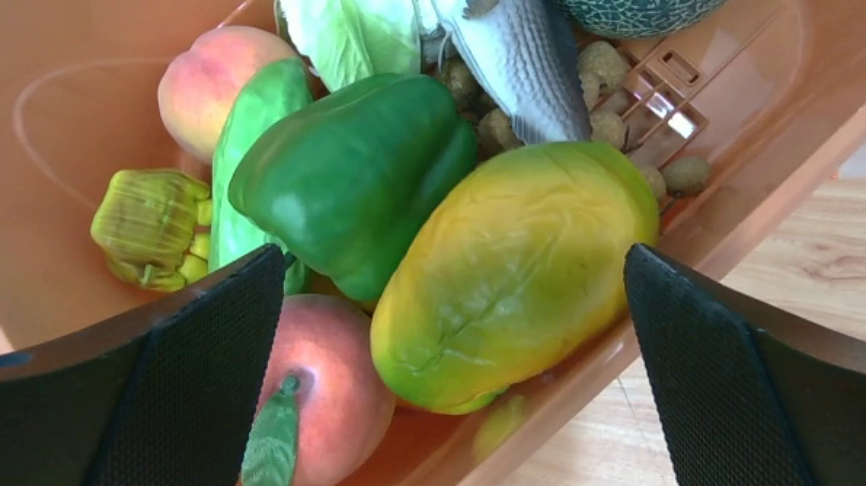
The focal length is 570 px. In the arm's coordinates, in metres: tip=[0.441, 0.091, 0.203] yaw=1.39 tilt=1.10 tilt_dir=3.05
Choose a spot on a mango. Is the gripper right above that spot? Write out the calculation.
Mango: pixel (510, 278)
Spot straight below the gripper: (463, 263)
Error right in the image ≈ 0.013 m
Error up in the image ≈ -0.004 m
Image right, in the arm's axes = (cos(yaw), sin(yaw)) = (cos(1.39), sin(1.39)) = (0.180, 0.984)
Image up, in the arm's axes = (-sin(yaw), cos(yaw)) = (-0.984, 0.180)
Move = error right * image right + error up * image up = 0.013 * (0.180, 0.984) + (-0.004) * (-0.984, 0.180) = (0.006, 0.012) m
Goal = tip + move = (0.441, 0.091) + (0.006, 0.012) = (0.447, 0.103) m
Length of the move = sqrt(0.006^2 + 0.012^2) = 0.013 m
Lined up (within 0.02 m)? 0.013 < 0.02, so yes
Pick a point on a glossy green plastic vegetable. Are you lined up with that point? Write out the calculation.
Glossy green plastic vegetable: pixel (351, 173)
Spot straight below the gripper: (463, 263)
Error right in the image ≈ -0.041 m
Error up in the image ≈ 0.032 m
Image right, in the arm's axes = (cos(yaw), sin(yaw)) = (cos(1.39), sin(1.39)) = (0.180, 0.984)
Image up, in the arm's axes = (-sin(yaw), cos(yaw)) = (-0.984, 0.180)
Move = error right * image right + error up * image up = -0.041 * (0.180, 0.984) + 0.032 * (-0.984, 0.180) = (-0.039, -0.035) m
Goal = tip + move = (0.441, 0.091) + (-0.039, -0.035) = (0.402, 0.056) m
Length of the move = sqrt((-0.039)^2 + (-0.035)^2) = 0.052 m
Lined up (within 0.02 m)? 0.052 >= 0.02, so no
